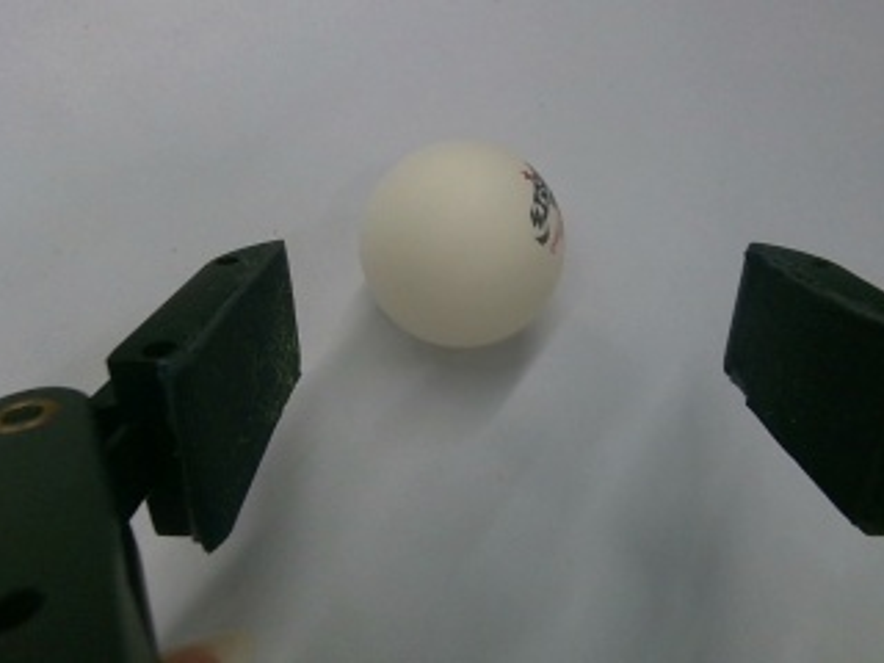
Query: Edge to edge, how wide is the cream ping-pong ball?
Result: 3.7 centimeters
